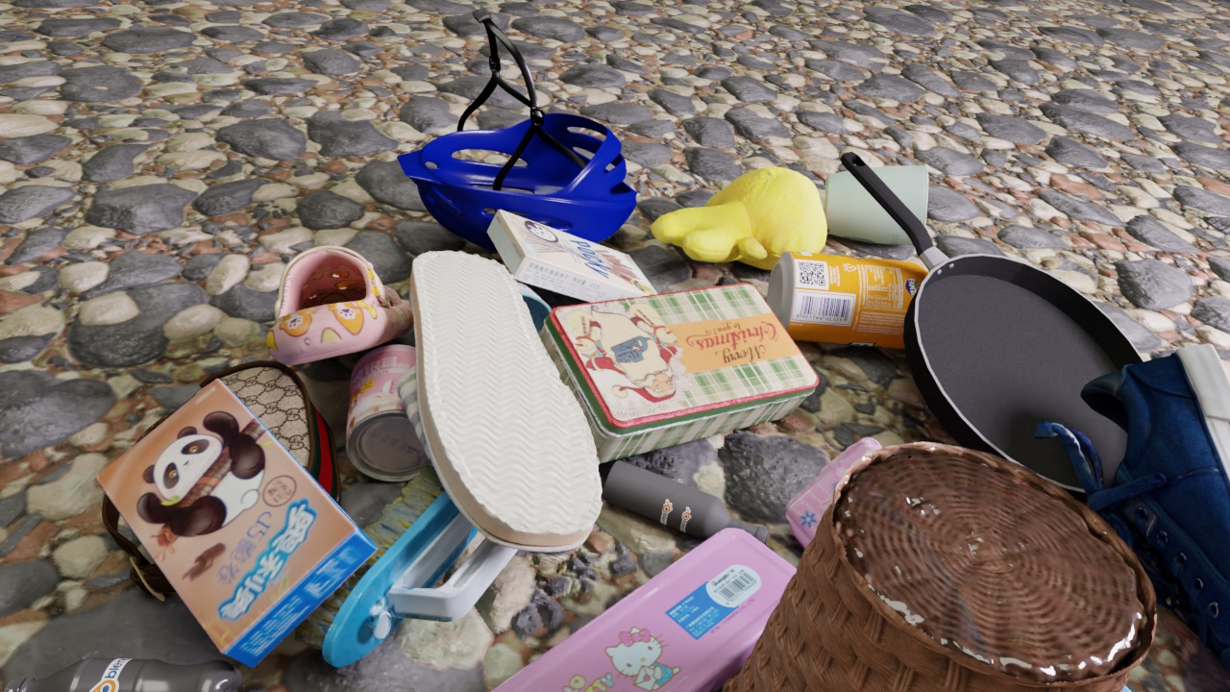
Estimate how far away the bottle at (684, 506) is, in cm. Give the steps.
Edges: (601, 474), (768, 536)
Physical span across the view: about 12.1 cm
Apparent span = sqrt((768 - 601)^2 + (536 - 474)^2) = 178 px
Focal length: about 880 px
Depth = focal length * physical span / apparent span = 880 * 12.1 / 178 = 59.8 cm
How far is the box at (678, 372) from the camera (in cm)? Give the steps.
Edges: (564, 383), (784, 330)
Physical span across the view: about 17.3 cm
Apparent span = sqrt((784 - 564)^2 + (383 - 330)^2) = 226 px
Depth = focal length * physical span / apparent span = 880 * 17.3 / 226 = 67.4 cm
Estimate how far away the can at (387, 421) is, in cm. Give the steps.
Edges: (376, 348), (392, 482)
Physical span across the view: about 9.5 cm
Apparent span = sqrt((392 - 376)^2 + (482 - 348)^2) = 135 px
Depth = focal length * physical span / apparent span = 880 * 9.5 / 135 = 61.9 cm
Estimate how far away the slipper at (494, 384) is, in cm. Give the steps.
Edges: (418, 255), (566, 551)
Physical span across the view: about 21.9 cm
Apparent span = sqrt((566 - 418)^2 + (551 - 255)^2) = 331 px
Depth = focal length * physical span / apparent span = 880 * 21.9 / 331 = 58.2 cm
